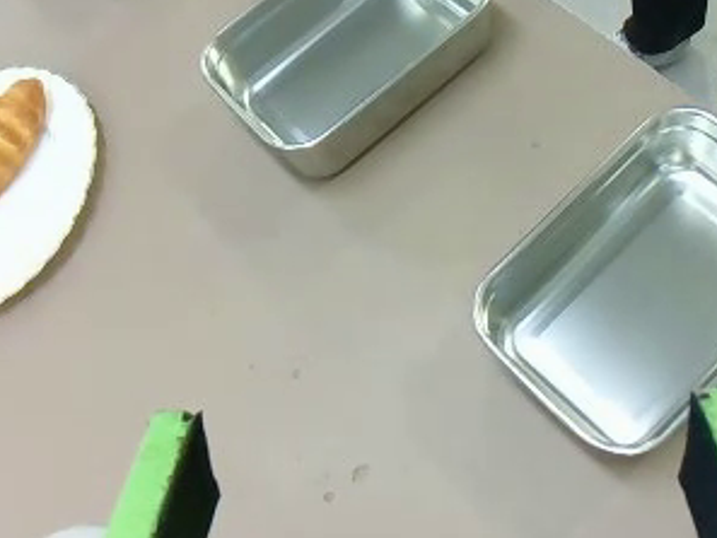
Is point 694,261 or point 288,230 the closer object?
point 694,261

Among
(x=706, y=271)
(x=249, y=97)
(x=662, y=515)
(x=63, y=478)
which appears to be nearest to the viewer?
(x=662, y=515)

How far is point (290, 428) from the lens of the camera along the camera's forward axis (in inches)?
20.03

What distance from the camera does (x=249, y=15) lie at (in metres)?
0.581

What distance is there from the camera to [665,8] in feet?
4.527

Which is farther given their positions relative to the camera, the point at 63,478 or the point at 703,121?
the point at 63,478

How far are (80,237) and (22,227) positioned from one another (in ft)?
0.159

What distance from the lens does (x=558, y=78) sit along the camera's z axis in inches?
21.87

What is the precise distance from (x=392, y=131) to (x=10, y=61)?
363 millimetres

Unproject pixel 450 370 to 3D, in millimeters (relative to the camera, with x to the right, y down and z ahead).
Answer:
(52, 59, 497)

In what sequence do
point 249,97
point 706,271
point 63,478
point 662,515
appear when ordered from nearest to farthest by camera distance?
1. point 662,515
2. point 706,271
3. point 63,478
4. point 249,97

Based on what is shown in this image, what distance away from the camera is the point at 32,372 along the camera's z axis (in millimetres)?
569

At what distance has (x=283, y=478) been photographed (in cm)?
49.6

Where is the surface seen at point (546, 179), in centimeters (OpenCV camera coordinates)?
(11.6, -5.4, 52.9)

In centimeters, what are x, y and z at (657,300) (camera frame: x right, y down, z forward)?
(17.1, 2.0, 48.1)

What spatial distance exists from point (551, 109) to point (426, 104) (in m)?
0.084

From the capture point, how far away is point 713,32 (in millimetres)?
1518

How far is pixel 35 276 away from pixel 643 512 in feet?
1.423

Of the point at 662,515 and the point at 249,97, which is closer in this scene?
the point at 662,515

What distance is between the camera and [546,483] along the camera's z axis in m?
0.457

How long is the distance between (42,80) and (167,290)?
221 millimetres

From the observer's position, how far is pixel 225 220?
0.578 m

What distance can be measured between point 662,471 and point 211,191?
0.343m
